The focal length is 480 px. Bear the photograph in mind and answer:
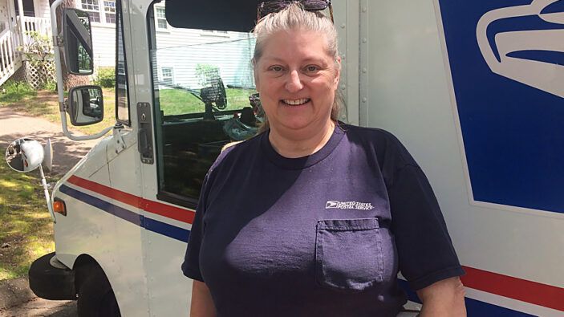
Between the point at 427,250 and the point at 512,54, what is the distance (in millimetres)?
535

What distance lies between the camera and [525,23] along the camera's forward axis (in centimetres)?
117

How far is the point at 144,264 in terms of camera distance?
2488mm

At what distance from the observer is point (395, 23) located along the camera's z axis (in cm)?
144

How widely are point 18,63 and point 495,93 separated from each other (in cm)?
1581

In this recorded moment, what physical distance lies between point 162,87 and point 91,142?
29.9ft

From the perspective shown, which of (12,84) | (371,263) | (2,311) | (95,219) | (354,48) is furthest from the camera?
(12,84)

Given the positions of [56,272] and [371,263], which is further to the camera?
[56,272]

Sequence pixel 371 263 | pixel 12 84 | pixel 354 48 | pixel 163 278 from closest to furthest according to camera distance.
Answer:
pixel 371 263 < pixel 354 48 < pixel 163 278 < pixel 12 84

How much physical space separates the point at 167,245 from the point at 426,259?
1459mm

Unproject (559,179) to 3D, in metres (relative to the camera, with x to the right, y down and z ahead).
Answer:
(0.68, 0.05, 1.16)

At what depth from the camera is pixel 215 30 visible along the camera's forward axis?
224 cm

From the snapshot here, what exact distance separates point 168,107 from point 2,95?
1330 centimetres

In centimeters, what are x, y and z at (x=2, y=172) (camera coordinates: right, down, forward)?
(-492, 25, 837)

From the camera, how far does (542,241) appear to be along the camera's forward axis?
1.20m

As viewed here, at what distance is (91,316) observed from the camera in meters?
2.99

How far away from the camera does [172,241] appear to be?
7.44 feet

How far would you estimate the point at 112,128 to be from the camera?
105 inches

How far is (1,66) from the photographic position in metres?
14.0

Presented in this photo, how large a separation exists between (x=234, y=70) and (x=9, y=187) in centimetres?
693

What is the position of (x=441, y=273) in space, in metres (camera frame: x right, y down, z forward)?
(0.39, 0.28, 1.17)

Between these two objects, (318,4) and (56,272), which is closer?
(318,4)

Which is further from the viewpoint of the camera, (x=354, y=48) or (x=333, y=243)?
(x=354, y=48)
